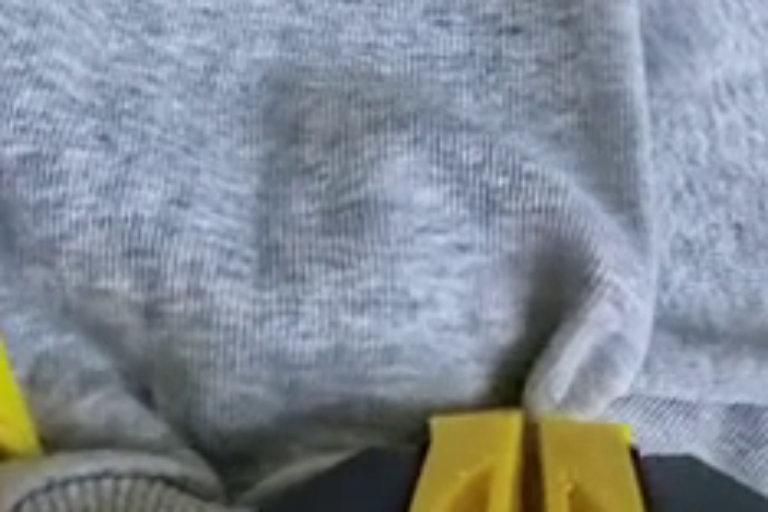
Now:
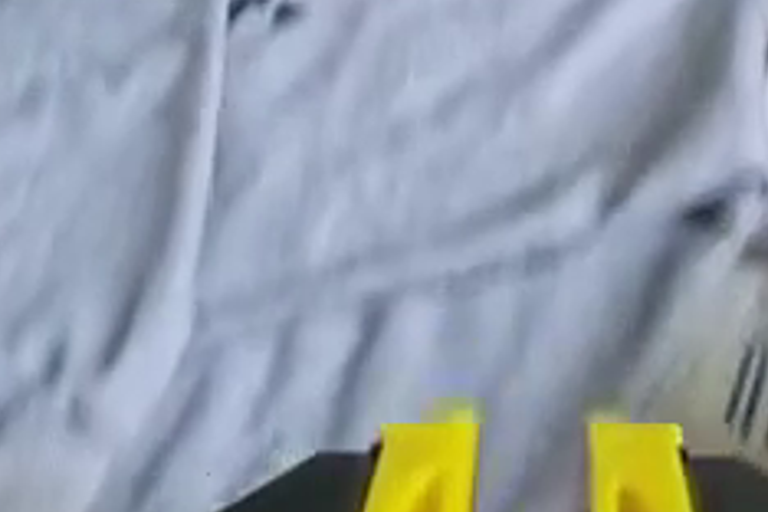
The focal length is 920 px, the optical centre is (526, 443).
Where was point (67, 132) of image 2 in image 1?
out of view
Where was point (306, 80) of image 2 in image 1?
out of view
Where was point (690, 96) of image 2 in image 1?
out of view
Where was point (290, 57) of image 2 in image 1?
out of view
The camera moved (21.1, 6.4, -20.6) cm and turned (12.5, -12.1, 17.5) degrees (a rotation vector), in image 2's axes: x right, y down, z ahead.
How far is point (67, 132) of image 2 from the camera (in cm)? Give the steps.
Same point in image 1: out of view, so can't triangulate
Depth: about 48.6 cm
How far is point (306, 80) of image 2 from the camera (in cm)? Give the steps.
Same point in image 1: out of view, so can't triangulate
Depth: about 49.5 cm
